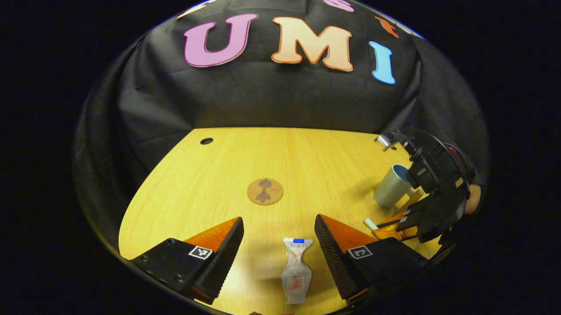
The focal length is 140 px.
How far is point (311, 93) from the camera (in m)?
0.52
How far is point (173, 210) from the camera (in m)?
0.23
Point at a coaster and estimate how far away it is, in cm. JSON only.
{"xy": [265, 191], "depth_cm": 31.2}
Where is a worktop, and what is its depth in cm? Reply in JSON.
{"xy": [307, 162], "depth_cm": 42.3}
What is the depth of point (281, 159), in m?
0.42
